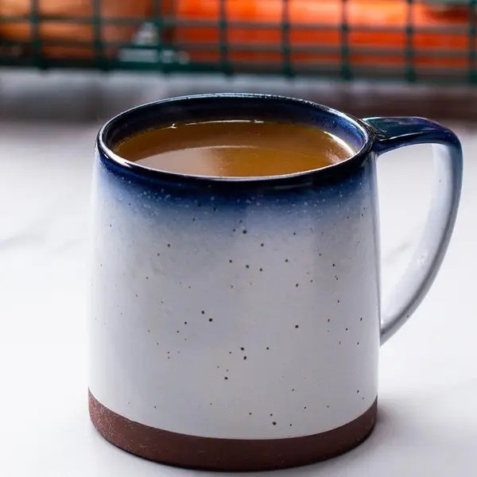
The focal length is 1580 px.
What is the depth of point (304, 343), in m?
0.468
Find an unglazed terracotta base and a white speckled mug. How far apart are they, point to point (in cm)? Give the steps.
Unglazed terracotta base: pixel (227, 447), depth ≈ 47.9 cm
White speckled mug: pixel (248, 292), depth ≈ 45.8 cm
Difference across the image ≈ 4.8 cm
Depth difference = 47.9 - 45.8 = 2.1 cm
Straight-line distance = √(difference across the image² + depth difference²) = √(4.8² + 2.1²) = 5.2 cm
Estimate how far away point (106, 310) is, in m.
0.480
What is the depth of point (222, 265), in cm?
45.5
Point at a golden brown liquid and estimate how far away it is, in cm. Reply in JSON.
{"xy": [234, 149], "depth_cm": 50.2}
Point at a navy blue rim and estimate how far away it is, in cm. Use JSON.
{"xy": [222, 100], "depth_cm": 51.7}
